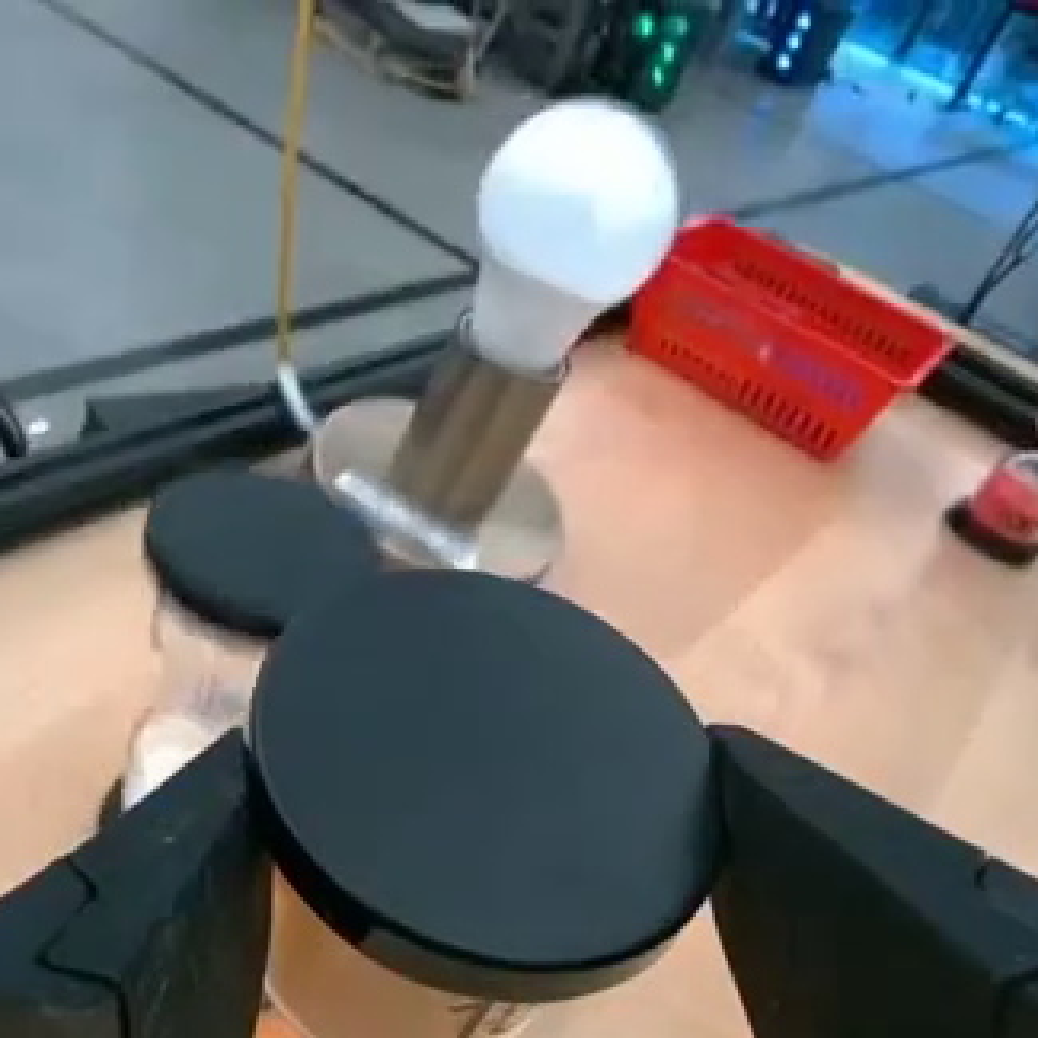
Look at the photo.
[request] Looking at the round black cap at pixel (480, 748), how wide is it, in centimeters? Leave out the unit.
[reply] 4.3
